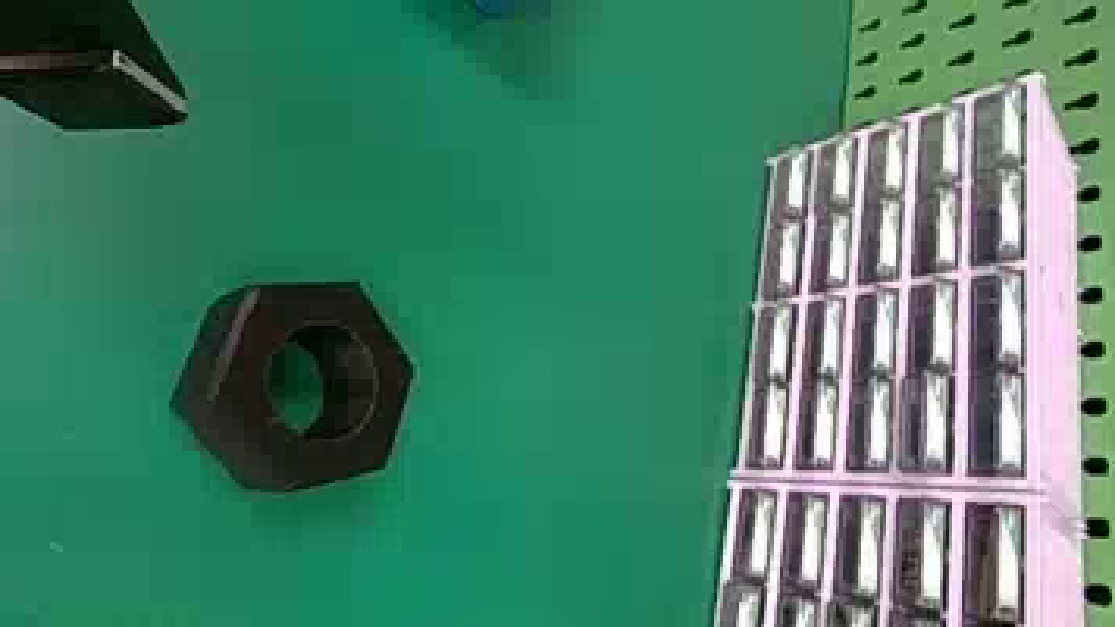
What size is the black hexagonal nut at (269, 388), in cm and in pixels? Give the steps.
Real span ~ 9.8 cm
Edge pixels: (176, 392), (408, 383)
Span in pixels = sqrt((408 - 176)**2 + (392 - 383)**2) = 232 px
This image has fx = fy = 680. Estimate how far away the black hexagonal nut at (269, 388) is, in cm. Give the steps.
Depth = focal length * real span / span in pixels = 680 * 9.8 / 232 = 28.7 cm
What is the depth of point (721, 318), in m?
0.602
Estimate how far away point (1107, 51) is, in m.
0.625
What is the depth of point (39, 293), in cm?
26.1
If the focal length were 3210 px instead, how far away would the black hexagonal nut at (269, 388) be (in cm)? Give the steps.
Depth = focal length * real span / span in pixels = 3210 * 9.8 / 232 = 135.6 cm
